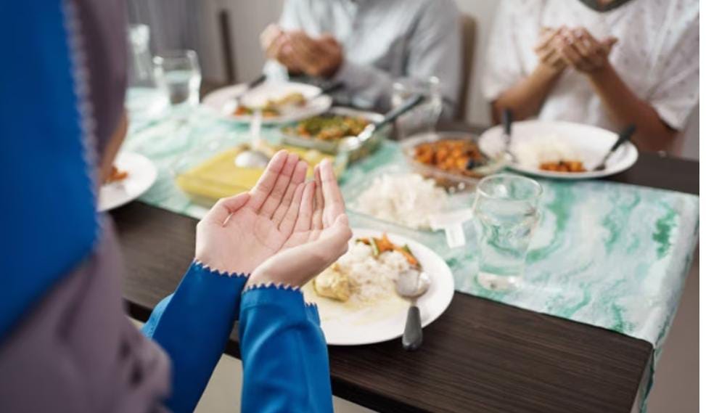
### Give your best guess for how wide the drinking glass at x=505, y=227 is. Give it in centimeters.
7.1 centimeters

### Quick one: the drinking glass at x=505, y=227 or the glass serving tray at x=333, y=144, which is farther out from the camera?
the glass serving tray

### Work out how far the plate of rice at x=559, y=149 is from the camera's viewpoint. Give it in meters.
1.400 meters

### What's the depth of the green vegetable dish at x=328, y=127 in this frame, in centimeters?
148.5 centimeters

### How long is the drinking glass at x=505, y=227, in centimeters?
14.4 centimeters

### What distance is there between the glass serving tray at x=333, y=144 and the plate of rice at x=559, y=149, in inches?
13.9 inches

